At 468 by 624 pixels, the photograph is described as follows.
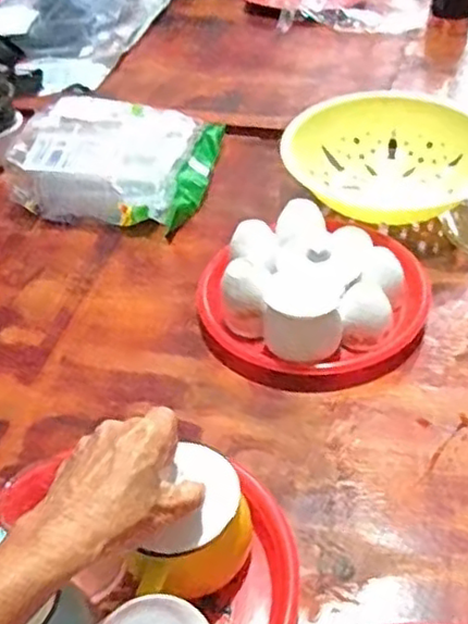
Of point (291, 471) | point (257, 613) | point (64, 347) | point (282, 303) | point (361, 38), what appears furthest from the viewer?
point (361, 38)

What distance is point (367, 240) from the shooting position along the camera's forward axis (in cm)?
71.3

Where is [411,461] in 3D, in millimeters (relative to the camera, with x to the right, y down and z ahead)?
(150, 126, 563)

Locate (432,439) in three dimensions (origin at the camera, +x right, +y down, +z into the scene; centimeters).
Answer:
(17.1, 11.0, 57.5)

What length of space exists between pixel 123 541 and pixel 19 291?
0.456 metres

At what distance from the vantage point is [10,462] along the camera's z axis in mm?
599

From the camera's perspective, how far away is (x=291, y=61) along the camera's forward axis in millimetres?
1089

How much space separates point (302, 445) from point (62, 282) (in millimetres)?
337

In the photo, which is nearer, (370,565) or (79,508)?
(79,508)

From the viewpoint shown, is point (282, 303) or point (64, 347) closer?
point (282, 303)

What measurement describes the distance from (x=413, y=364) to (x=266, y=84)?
0.574 metres

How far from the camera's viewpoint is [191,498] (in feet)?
1.354

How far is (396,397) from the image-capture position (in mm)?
611

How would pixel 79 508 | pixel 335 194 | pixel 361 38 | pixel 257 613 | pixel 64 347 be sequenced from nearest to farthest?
pixel 79 508 < pixel 257 613 < pixel 64 347 < pixel 335 194 < pixel 361 38

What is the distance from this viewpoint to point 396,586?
1.595 ft

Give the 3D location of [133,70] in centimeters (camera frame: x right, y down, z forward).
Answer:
(-15.0, -36.5, 110.9)

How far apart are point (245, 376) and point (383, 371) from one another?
13.0 cm

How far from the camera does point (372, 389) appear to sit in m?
0.620

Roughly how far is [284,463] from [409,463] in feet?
0.347

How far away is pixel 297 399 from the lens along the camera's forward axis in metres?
0.620

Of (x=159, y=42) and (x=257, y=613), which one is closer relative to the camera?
(x=257, y=613)

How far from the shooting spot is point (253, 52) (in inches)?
44.03

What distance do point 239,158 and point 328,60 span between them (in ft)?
0.907
